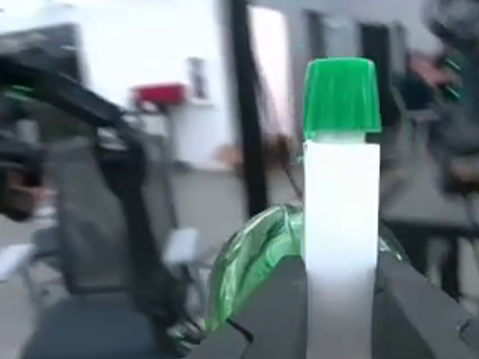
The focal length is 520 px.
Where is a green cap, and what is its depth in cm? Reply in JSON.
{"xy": [342, 90], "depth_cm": 9.6}
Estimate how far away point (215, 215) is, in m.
4.73
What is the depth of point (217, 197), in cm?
532.8
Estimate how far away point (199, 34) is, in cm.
576.1
